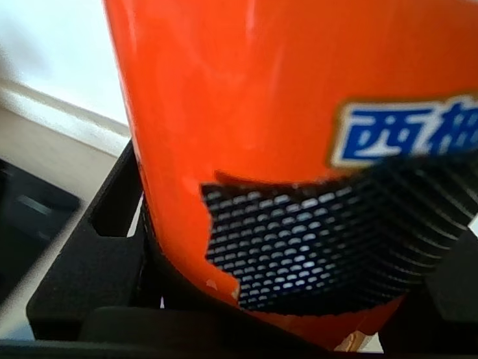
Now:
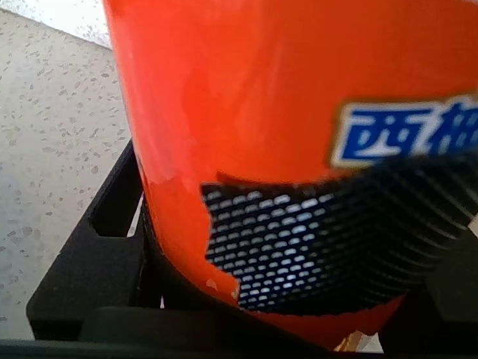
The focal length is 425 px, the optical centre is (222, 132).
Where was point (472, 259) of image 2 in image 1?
on the gripper
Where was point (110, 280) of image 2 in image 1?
on the gripper
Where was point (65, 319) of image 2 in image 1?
on the gripper
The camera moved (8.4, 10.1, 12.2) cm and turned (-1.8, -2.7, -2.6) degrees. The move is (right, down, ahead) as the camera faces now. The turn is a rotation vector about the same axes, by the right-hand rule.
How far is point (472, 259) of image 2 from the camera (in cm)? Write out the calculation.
Same point in image 1: it moves with the camera, so can't triangulate
Depth: about 8.2 cm
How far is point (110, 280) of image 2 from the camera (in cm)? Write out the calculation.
Same point in image 1: it moves with the camera, so can't triangulate
Depth: about 7.6 cm
